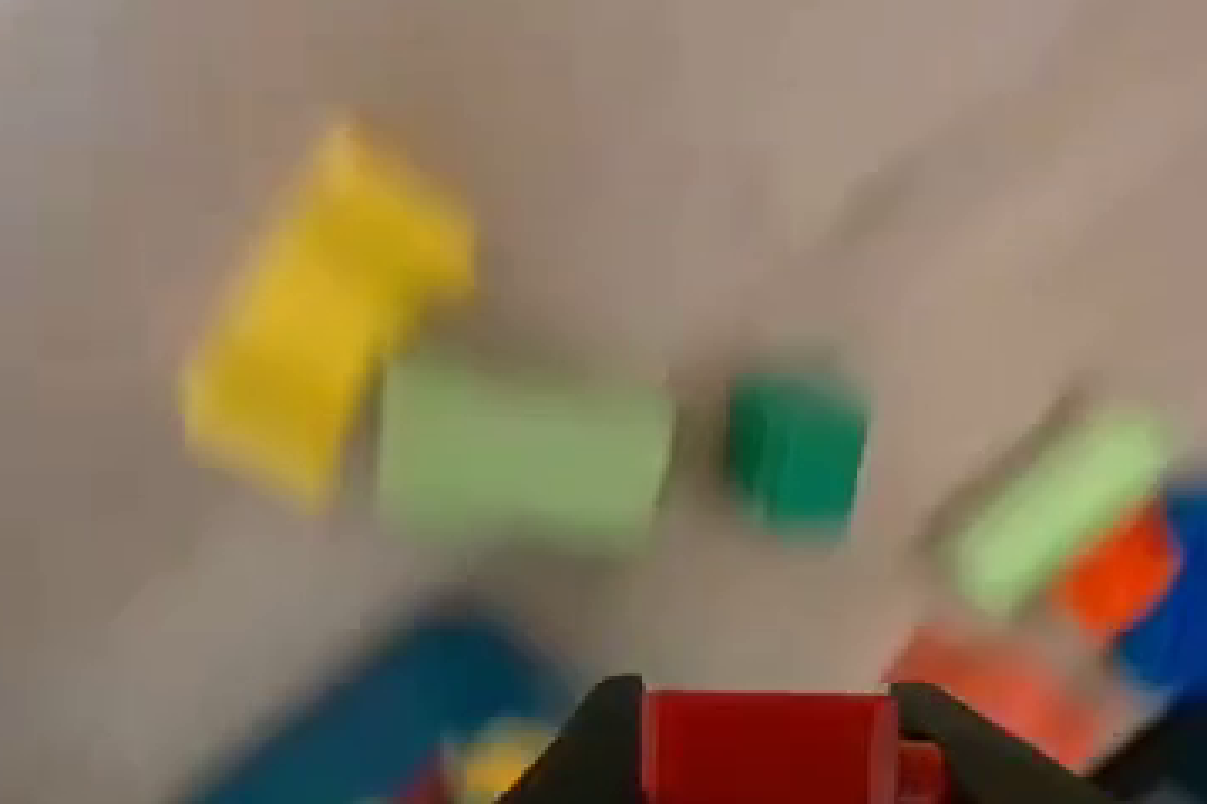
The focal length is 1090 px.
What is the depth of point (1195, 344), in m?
0.305
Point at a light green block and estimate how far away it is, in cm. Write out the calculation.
Location: (1087, 482)
Edge pixels: (963, 594), (1152, 422)
Size in pixels = sqrt((1152 - 963)^2 + (594 - 422)^2) = 256 px
Actual size: about 6.6 cm
Distance from the camera = focal length * actual size / size in pixels = 1090 * 6.6 / 256 = 28.1 cm
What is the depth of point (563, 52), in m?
0.219
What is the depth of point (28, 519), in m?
0.232
